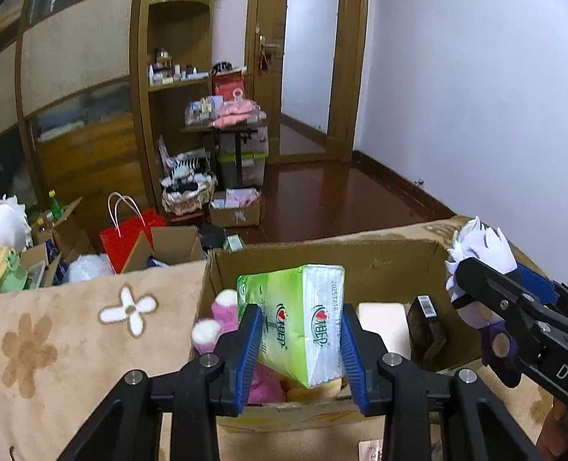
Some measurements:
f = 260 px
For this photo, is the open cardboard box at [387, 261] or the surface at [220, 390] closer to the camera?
The surface at [220, 390] is the nearer one.

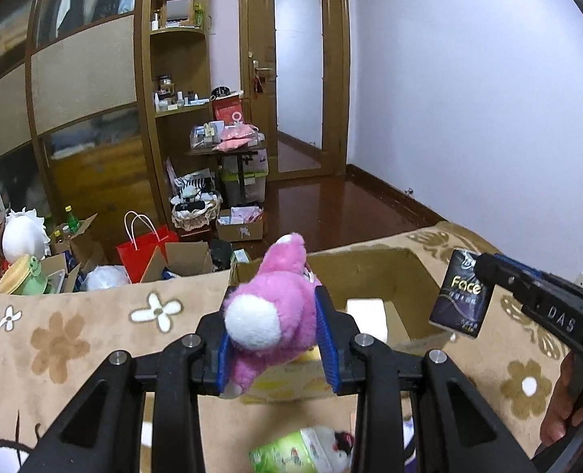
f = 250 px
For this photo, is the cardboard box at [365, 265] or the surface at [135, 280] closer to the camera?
The cardboard box at [365, 265] is the nearer one.

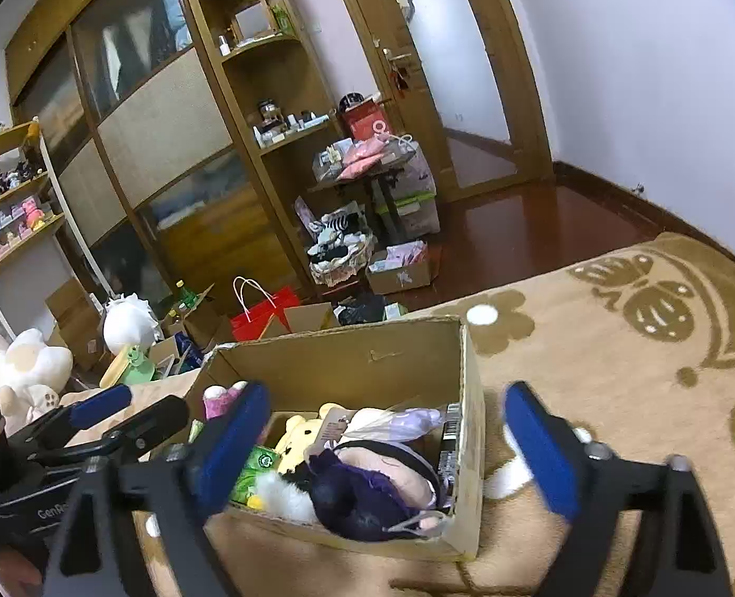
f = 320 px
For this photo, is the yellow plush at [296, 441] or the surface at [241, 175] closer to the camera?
The yellow plush at [296, 441] is the nearer one.

